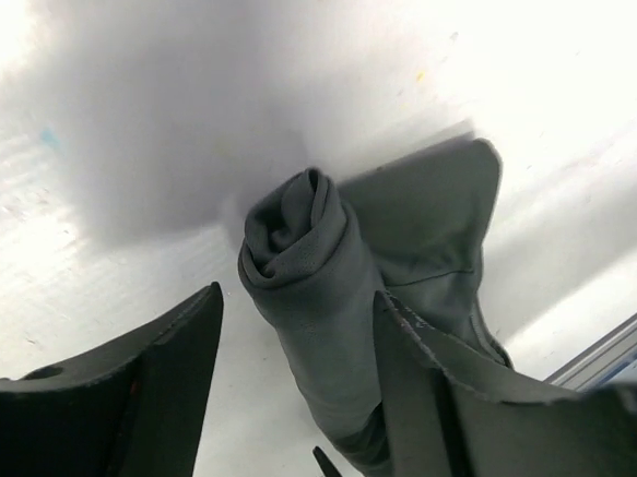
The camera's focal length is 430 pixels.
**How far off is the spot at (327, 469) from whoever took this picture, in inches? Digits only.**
8.6

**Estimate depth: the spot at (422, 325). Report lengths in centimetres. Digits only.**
10.8

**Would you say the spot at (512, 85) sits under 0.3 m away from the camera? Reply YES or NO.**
YES.

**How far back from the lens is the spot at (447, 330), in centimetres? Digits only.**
23.0

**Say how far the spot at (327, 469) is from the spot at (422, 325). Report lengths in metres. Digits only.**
0.151

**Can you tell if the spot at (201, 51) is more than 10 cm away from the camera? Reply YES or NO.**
YES.

